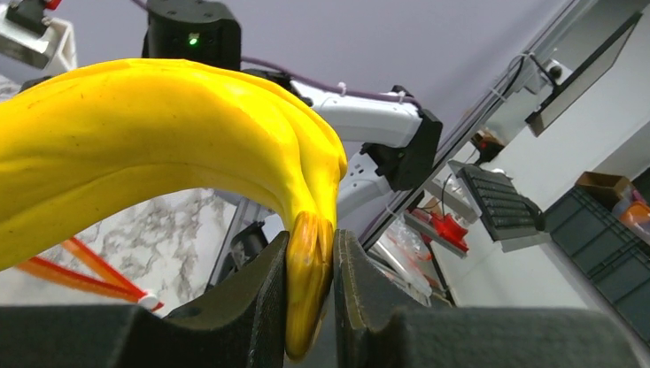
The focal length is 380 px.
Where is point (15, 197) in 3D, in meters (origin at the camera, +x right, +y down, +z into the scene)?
(-0.112, 0.005, 0.139)

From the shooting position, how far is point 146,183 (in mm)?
159

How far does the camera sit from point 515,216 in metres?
0.79

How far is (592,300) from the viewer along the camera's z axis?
214.7 cm

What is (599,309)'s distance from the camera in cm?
209.5

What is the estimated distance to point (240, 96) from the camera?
5.80 inches

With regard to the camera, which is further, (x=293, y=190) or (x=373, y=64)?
(x=373, y=64)

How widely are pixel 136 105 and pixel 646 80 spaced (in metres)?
3.31

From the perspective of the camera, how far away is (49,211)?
14.8 centimetres

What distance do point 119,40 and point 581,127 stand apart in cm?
303.4

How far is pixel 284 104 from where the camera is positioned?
0.505ft

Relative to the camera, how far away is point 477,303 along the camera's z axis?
2821mm

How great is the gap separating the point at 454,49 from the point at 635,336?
6.439 feet

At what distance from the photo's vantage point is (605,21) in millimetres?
3160

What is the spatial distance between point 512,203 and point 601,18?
11.147ft

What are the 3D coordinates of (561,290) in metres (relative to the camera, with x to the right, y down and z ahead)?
(1.475, 0.664, 2.330)

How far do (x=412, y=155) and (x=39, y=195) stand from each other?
44.3cm

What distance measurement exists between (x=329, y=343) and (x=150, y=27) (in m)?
0.58

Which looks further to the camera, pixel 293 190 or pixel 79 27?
pixel 79 27

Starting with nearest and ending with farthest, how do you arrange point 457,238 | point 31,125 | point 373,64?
point 31,125 < point 373,64 < point 457,238

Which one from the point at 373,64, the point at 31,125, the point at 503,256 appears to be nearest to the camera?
the point at 31,125

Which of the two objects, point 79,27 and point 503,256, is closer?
point 79,27

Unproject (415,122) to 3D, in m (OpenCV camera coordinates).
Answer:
(0.118, -0.080, 0.497)
